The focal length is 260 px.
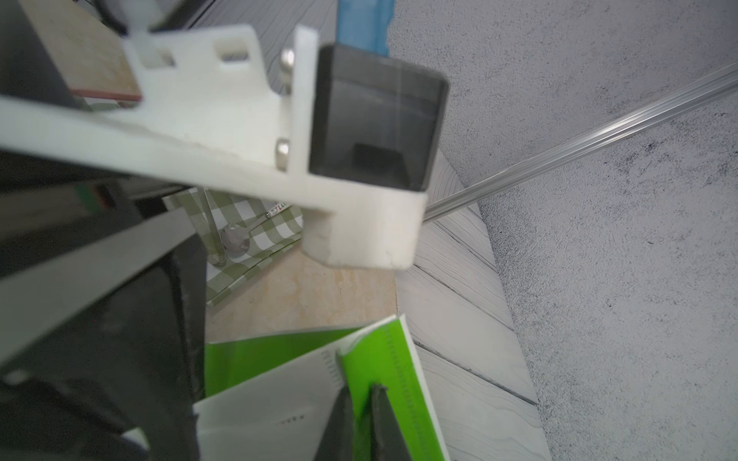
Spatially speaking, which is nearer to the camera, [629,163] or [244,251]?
[244,251]

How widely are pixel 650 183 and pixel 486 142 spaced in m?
0.280

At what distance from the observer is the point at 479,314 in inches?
21.55

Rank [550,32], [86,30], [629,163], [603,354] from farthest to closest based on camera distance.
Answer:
[629,163], [603,354], [550,32], [86,30]

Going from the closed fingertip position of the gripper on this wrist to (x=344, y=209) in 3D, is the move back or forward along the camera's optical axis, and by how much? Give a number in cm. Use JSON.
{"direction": "back", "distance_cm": 3.2}

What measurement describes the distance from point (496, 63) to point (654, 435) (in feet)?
1.824

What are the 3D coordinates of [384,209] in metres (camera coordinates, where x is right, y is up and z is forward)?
(0.005, 0.008, 0.065)

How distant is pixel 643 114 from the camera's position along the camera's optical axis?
1.547 feet

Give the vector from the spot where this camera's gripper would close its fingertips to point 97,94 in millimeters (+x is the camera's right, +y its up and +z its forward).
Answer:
(-265, 191, 162)

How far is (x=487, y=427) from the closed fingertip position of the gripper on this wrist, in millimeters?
504

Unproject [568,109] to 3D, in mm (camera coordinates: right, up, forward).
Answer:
(377, 234, 476)

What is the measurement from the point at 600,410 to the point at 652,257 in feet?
0.798

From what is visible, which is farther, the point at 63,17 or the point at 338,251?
the point at 63,17

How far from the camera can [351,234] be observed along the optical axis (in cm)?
6.5

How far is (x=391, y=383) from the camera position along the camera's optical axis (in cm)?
9.3

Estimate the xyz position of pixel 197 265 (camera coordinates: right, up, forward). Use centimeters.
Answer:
(-5.7, -0.7, 8.9)

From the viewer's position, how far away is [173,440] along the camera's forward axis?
8.0 cm

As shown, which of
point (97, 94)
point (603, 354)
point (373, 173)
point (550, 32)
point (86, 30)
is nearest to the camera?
point (373, 173)

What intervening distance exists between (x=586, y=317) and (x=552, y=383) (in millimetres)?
122

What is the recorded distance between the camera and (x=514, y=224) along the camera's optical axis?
57.0 centimetres

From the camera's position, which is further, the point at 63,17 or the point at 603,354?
the point at 603,354

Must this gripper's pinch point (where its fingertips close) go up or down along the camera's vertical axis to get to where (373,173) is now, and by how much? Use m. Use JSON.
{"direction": "up", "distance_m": 0.067}

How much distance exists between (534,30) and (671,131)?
324 mm

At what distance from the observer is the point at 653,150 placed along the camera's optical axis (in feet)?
1.531

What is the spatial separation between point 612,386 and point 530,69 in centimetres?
48.6

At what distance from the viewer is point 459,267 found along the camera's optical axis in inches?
23.90

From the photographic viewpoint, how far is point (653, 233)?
1.406 feet
